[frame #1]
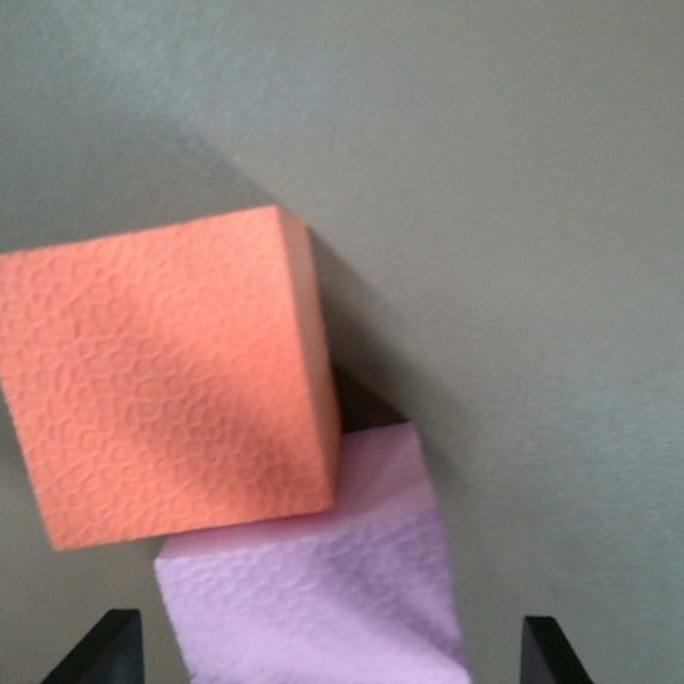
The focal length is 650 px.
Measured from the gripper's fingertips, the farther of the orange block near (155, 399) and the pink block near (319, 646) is the orange block.
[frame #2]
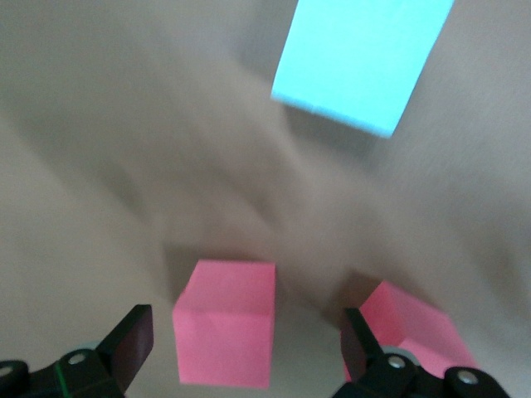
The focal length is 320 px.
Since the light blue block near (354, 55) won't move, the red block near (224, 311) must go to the right in the image to meet it.
